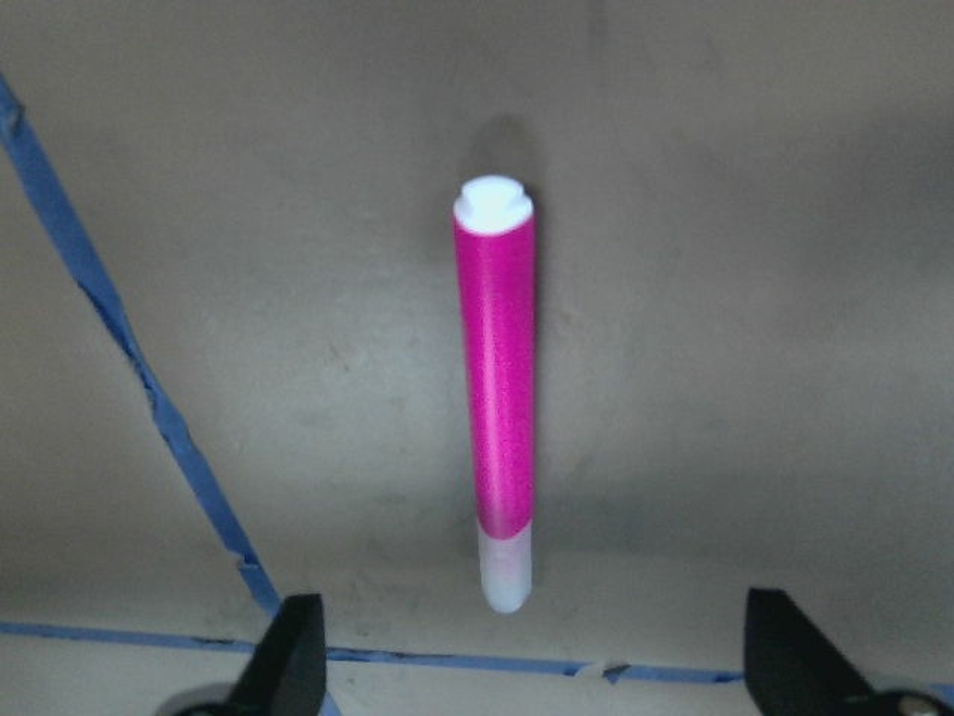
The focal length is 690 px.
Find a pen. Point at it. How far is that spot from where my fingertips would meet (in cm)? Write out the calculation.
Where the fingertips would meet: pixel (532, 613), depth ≈ 16.0 cm
Pen: pixel (500, 419), depth ≈ 16.0 cm
Ahead = object depth - fingertip depth = 16.0 - 16.0 = 0.0 cm
Right of the fingertips ≈ -0.7 cm
Down from the fingertips ≈ -4.5 cm
Distance = √(ahead² + right² + down²) = √(0.0² + (-0.7)² + (-4.5)²) = 4.6 cm
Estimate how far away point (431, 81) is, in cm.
12.5
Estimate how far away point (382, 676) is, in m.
0.274
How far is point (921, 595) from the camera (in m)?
0.199
